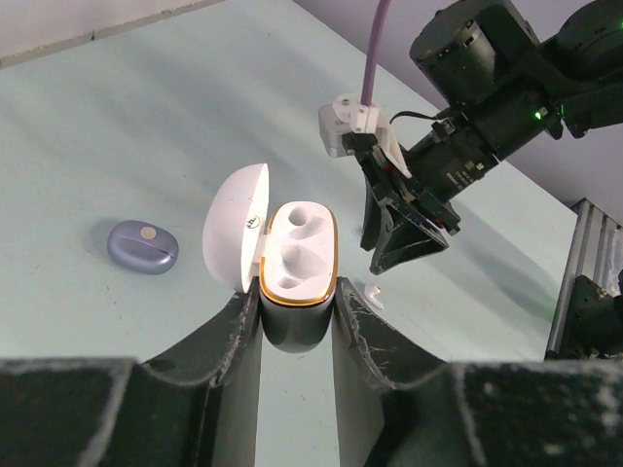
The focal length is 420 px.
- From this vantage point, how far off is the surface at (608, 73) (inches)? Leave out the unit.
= 11.3
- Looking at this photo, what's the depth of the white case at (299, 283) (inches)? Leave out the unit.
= 4.9
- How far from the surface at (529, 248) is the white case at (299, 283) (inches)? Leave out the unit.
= 24.0
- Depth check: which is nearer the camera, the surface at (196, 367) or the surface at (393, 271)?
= surface at (196, 367)
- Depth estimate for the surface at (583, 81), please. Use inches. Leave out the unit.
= 11.6
